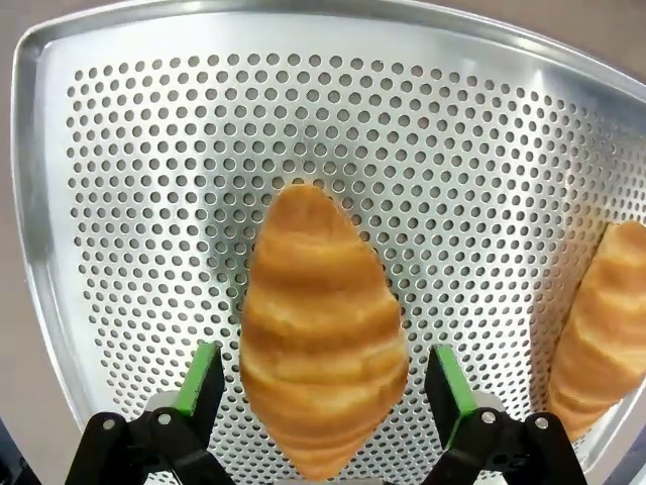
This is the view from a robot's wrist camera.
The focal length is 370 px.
depth from camera for the point at 249,359 -> 12.8 centimeters
Next, the distance between the point at 583,462 and the point at 249,359. -> 32.1 centimeters
camera distance: the point at 287,115 less than the point at 583,462? -> Yes
I wonder if the point at 175,119 is further away from the camera than the point at 507,342. -> No
What's the distance from my viewpoint to the point at 506,137? -> 14.2 centimeters
Quick one: depth of the point at 323,183? -> 14.5 centimeters
